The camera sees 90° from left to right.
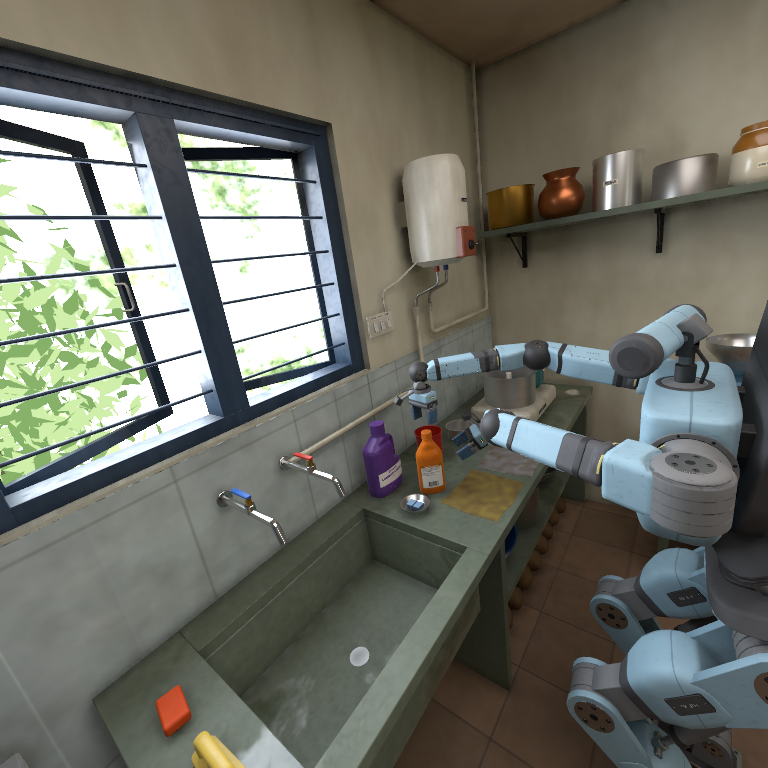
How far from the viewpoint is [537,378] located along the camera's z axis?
2068 mm

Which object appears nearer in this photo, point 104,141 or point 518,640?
point 518,640

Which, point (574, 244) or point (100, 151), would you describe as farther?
point (100, 151)

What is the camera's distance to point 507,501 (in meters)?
1.344

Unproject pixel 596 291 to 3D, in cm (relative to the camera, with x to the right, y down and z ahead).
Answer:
(117.3, -51.1, 208.9)

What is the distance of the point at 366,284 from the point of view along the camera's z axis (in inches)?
60.19

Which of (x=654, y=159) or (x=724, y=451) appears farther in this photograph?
(x=654, y=159)

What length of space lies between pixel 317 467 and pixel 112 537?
0.637 m

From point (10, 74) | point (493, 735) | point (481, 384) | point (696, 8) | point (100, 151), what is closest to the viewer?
point (10, 74)

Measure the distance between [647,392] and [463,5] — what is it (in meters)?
1.721

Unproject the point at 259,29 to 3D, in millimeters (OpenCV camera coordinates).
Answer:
(-357, -1017, 1086)

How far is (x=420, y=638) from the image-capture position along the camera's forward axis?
2.973 ft

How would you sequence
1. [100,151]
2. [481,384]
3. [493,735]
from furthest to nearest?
[100,151] > [481,384] > [493,735]

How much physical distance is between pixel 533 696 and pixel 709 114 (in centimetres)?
250.5

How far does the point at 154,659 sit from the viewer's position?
0.953 metres

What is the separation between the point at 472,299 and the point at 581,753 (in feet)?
6.672

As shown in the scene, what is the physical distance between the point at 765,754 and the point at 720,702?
2.836ft

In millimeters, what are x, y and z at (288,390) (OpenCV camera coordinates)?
(-329, 22, 1304)

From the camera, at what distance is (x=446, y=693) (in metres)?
1.516

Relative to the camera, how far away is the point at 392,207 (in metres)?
1.621

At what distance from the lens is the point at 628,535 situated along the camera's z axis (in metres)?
2.161

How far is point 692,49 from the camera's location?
5.222 ft

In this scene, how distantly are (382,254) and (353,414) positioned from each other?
0.682 m
